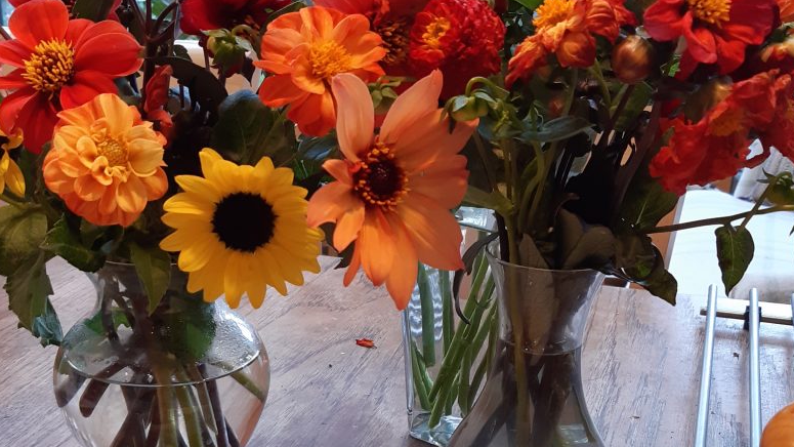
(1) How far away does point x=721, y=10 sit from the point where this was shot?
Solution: ~622 millimetres
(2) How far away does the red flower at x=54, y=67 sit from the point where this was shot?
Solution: ~672 millimetres
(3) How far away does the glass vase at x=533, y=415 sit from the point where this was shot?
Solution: ~785 millimetres
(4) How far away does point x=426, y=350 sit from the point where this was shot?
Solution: ~923 millimetres
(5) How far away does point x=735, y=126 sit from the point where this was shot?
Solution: ~634 millimetres
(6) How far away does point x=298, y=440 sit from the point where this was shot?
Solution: ~956 millimetres
